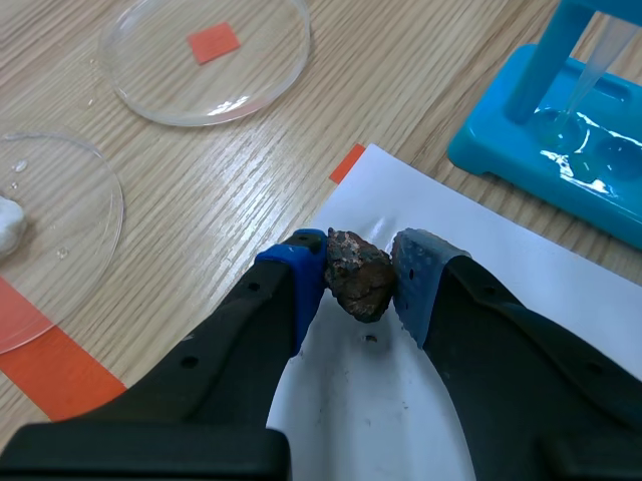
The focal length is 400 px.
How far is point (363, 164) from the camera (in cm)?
14.7
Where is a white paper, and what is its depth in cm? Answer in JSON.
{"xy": [523, 280], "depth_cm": 12.6}
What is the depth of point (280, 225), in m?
0.139
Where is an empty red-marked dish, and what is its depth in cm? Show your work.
Location: (150, 84)
Endpoints: (101, 63), (306, 63)
Size in pixels = 306 − 101 = 205 px
Actual size ≈ 9.3 cm
Depth = focal length × actual size / size in pixels = 400 × 9.3 / 205 = 18.1 cm
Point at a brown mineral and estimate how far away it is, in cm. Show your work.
Location: (359, 284)
Endpoints: (356, 319), (363, 239)
Size in pixels = √((363 − 356)² + (319 − 239)²) = 80 px
Actual size ≈ 2.6 cm
Depth = focal length × actual size / size in pixels = 400 × 2.6 / 80 = 13.0 cm
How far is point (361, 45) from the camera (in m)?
0.171
